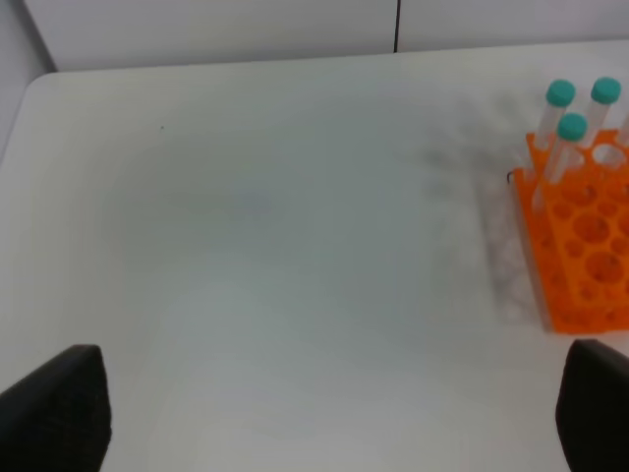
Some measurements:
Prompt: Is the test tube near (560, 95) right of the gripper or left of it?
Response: right

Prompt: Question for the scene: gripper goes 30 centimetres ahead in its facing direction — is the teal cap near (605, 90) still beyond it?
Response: yes

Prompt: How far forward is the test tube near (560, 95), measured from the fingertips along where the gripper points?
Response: around 36.2 centimetres

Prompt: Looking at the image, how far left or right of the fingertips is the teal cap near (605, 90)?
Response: right: 21.8 centimetres

